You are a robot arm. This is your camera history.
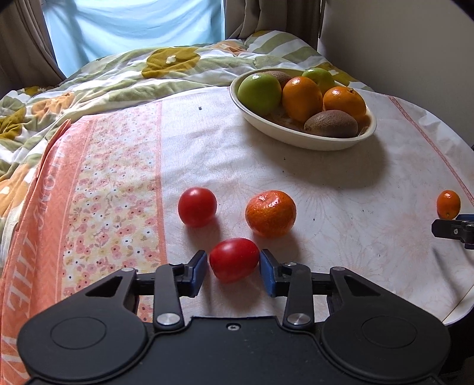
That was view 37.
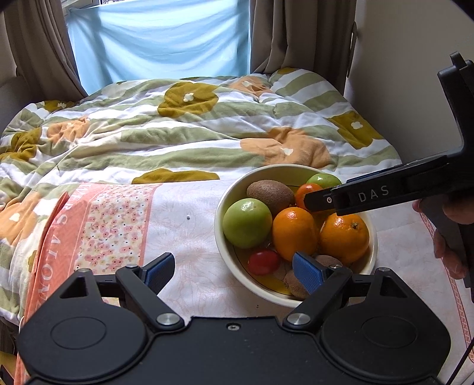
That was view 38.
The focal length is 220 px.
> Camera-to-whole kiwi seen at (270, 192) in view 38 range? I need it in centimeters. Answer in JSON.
{"estimate_cm": 25.9}
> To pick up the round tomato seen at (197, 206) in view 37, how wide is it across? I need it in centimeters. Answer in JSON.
{"estimate_cm": 3.2}
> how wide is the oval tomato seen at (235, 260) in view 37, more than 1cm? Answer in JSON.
{"estimate": true}
